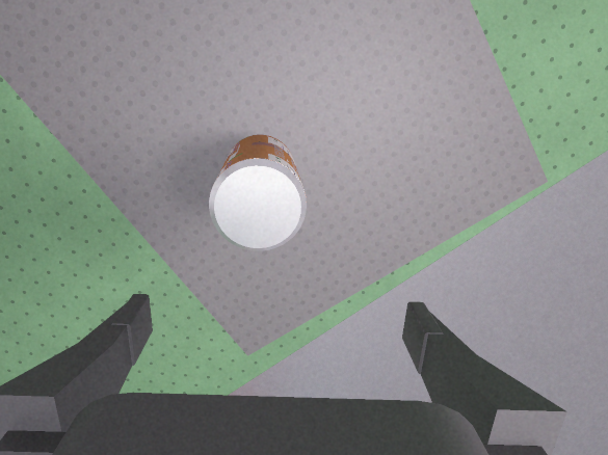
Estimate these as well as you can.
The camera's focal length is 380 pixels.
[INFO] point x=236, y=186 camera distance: 24.7 cm
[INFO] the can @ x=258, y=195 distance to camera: 25.1 cm
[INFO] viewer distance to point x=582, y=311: 128.9 cm
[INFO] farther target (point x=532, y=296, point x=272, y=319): point x=532, y=296
